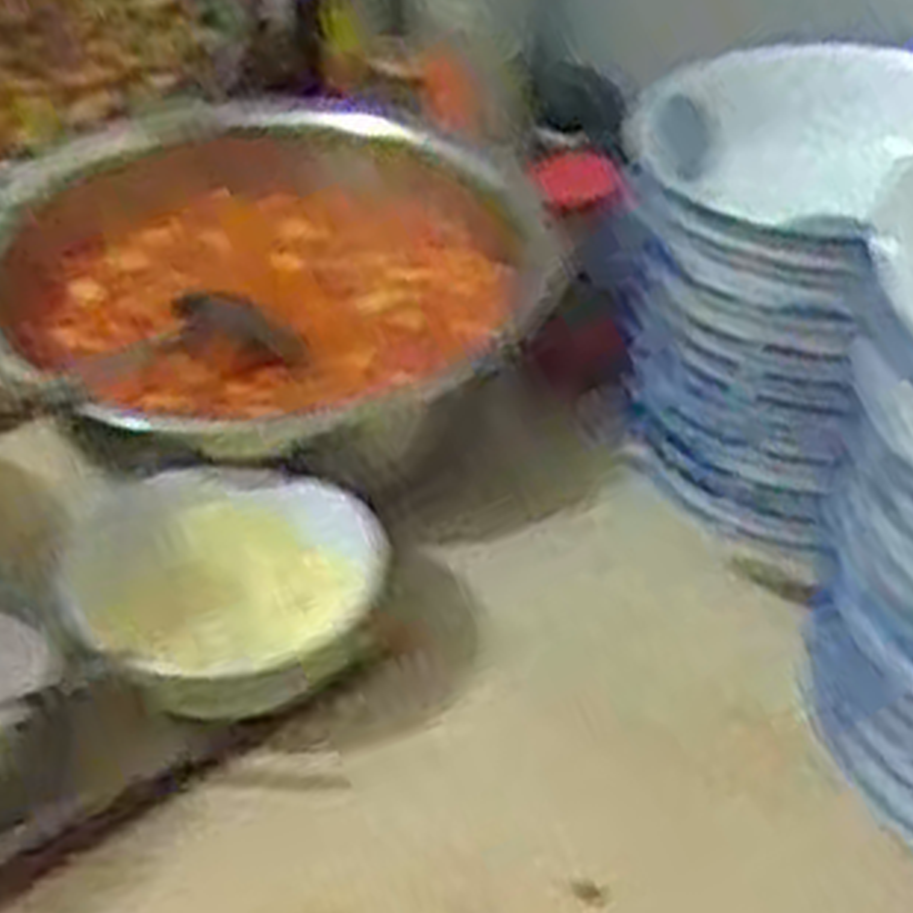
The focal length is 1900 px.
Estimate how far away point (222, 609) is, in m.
0.849
